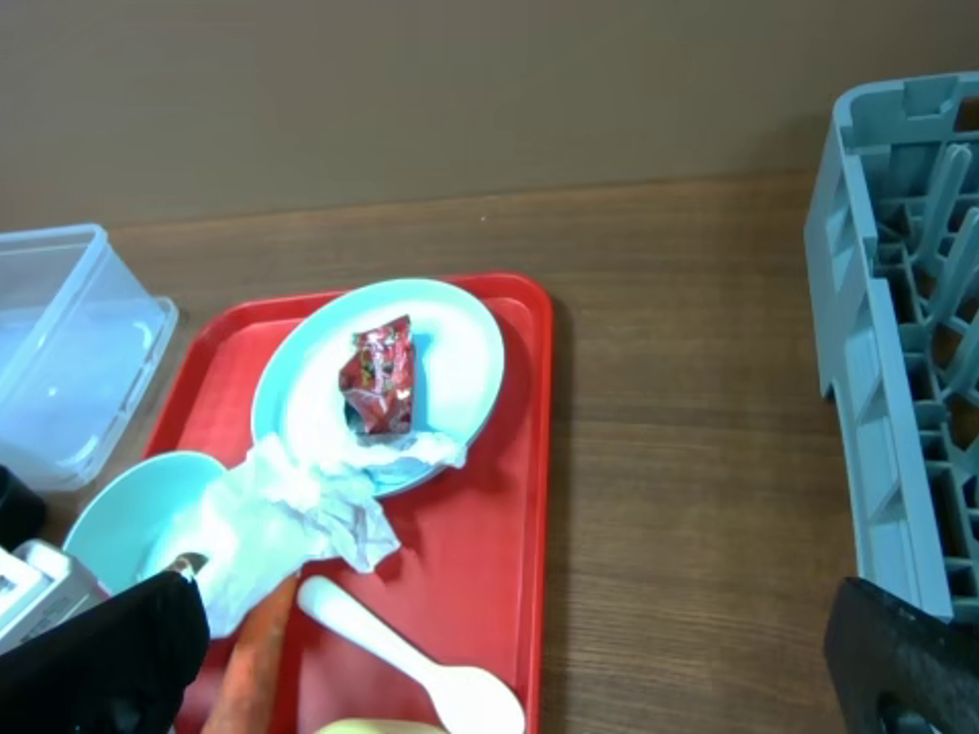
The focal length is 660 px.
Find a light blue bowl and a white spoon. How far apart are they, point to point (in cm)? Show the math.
Light blue bowl: at (160, 488), depth ~ 43.5 cm
White spoon: at (478, 706), depth ~ 32.6 cm
Offset across the image ~ 23.3 cm
Depth offset = 43.5 - 32.6 = 10.9 cm
Straight-line distance = sqrt(offset across the image**2 + depth offset**2) = sqrt(23.3**2 + 10.9**2) = 25.7 cm
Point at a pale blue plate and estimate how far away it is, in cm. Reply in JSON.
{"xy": [455, 327], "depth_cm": 48.1}
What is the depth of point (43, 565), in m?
0.244
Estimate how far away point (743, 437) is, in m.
0.394
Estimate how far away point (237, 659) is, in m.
0.354
